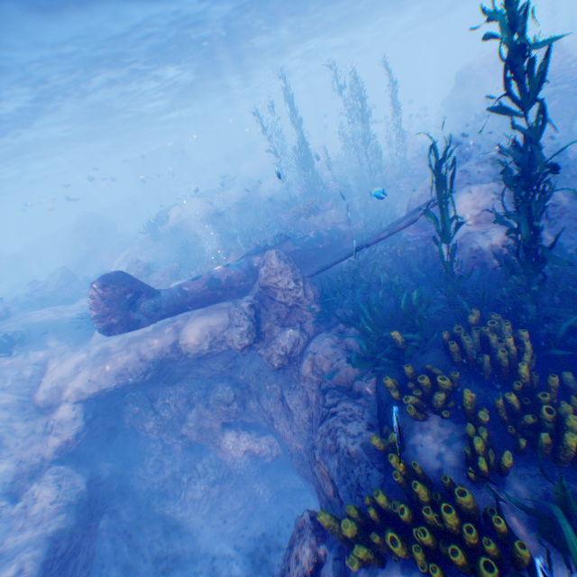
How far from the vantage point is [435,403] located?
15.2 ft

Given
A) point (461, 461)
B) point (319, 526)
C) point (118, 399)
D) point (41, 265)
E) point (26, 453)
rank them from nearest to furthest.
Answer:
point (461, 461)
point (319, 526)
point (26, 453)
point (118, 399)
point (41, 265)

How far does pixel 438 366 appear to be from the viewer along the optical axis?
5547mm

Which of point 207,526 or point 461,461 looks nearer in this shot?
point 461,461

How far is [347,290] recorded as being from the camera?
30.6 ft

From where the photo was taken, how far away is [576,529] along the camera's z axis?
3078mm

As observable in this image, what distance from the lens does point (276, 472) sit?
12.9m

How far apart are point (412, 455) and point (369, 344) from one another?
2735 mm

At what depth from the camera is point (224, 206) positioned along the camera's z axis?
2766 centimetres

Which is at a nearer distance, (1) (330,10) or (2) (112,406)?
(2) (112,406)

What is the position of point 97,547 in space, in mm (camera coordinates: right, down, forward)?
(-6718, 9132, 10164)

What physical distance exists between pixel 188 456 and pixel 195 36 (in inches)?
949

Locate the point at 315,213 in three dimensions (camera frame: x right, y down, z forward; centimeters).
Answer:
(151, -429, 1642)

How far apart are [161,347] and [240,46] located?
25183 mm

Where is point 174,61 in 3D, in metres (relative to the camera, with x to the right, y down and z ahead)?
(-8.39, -16.68, 21.22)

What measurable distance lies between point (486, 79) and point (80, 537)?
35324 millimetres

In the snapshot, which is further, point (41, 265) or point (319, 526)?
point (41, 265)

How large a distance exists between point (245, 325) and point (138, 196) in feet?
154

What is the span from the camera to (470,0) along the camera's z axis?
4009cm

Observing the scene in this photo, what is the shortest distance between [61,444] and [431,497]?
11426 millimetres

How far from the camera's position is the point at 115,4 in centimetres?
1281

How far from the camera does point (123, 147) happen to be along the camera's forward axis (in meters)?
45.4

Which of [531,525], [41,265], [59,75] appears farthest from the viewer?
[41,265]
